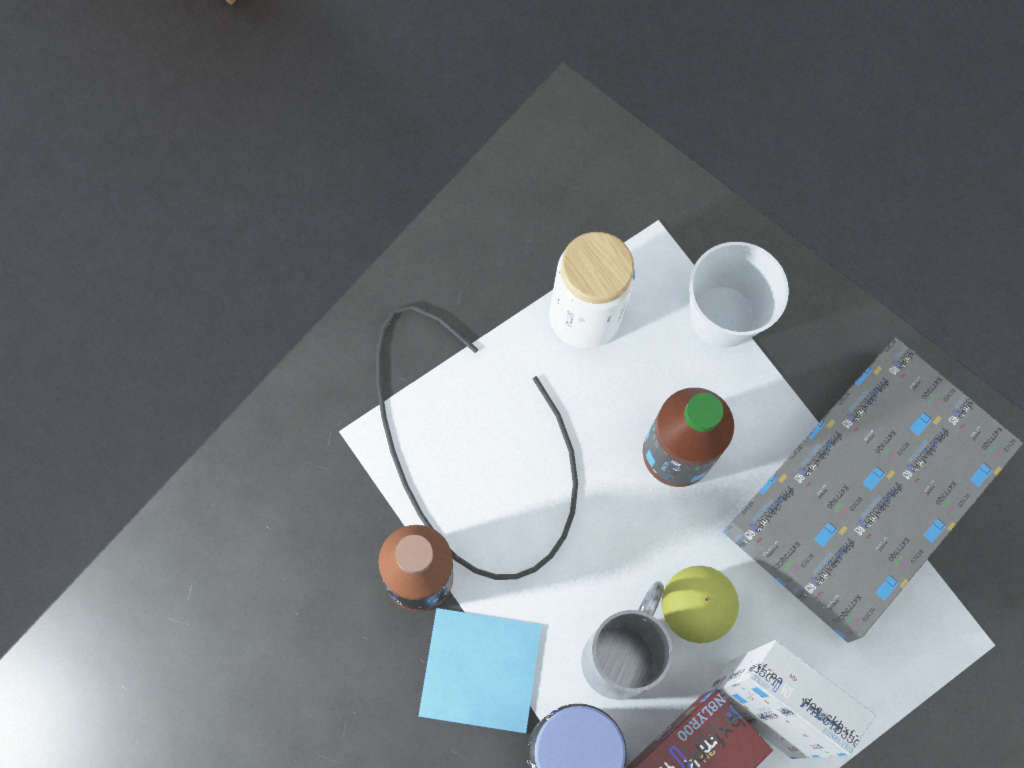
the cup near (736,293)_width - 0.094 m
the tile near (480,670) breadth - 0.094 m
